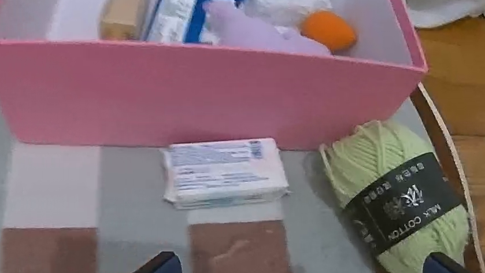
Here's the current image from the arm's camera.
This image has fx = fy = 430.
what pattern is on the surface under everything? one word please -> checked
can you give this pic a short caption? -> yarn and a small pack beside a pink box
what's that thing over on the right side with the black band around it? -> it's a ball of light green yarn.
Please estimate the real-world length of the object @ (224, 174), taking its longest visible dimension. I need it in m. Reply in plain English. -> around 0.083m
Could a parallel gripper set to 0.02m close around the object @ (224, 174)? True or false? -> false
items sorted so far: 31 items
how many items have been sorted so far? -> 31 items have been sorted so far.
